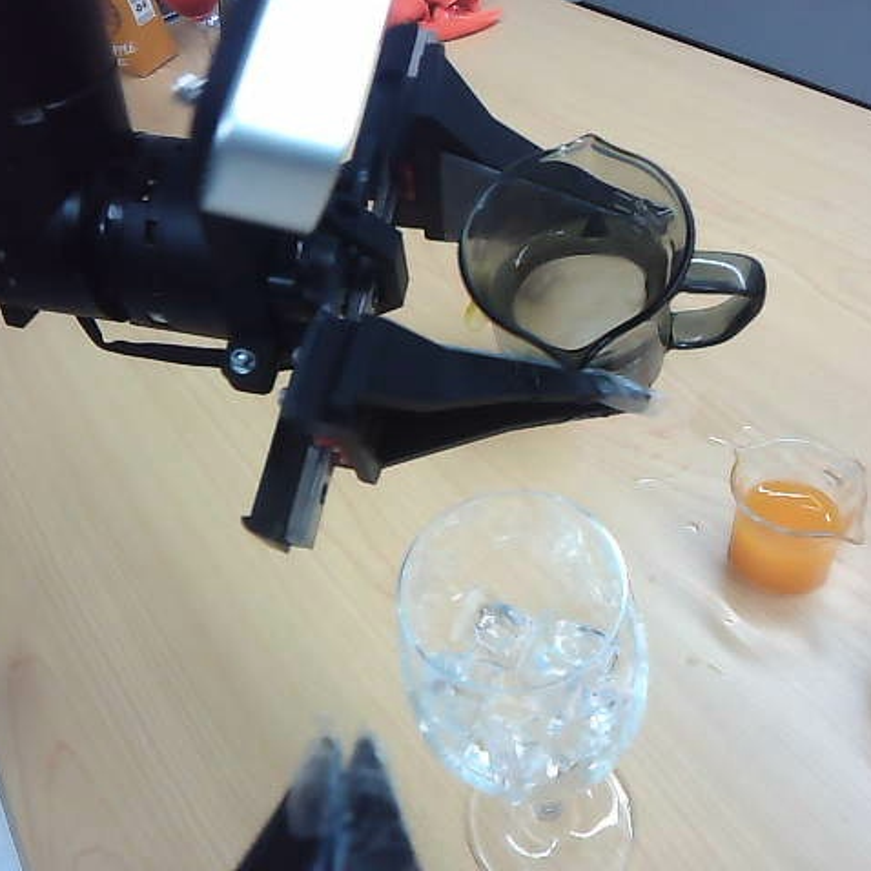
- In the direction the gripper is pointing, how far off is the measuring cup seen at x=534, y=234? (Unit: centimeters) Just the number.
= 16.1
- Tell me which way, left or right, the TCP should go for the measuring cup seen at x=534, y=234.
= right
